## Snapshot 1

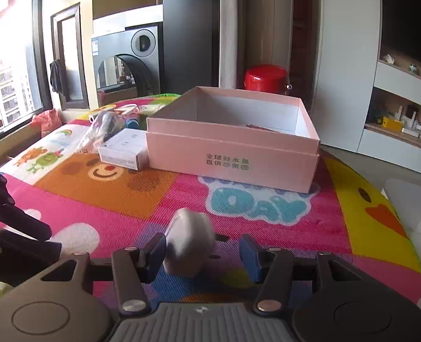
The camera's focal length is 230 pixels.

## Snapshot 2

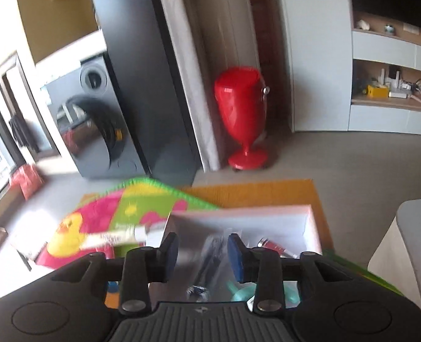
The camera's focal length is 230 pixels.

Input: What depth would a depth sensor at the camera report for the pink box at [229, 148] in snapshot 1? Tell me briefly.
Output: Estimated at 247 mm.
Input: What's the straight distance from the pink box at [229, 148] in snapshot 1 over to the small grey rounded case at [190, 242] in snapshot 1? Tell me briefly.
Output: About 149 mm apart.
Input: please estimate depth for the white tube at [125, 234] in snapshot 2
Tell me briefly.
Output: That's 347 mm.
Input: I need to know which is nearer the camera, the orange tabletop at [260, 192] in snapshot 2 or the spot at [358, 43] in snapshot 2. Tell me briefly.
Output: The orange tabletop at [260, 192] in snapshot 2 is closer.
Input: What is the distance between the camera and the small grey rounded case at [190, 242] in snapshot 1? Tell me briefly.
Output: It's about 115 mm away.
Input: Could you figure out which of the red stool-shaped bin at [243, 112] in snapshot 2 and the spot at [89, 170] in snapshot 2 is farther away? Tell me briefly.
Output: The spot at [89, 170] in snapshot 2, I'd say.
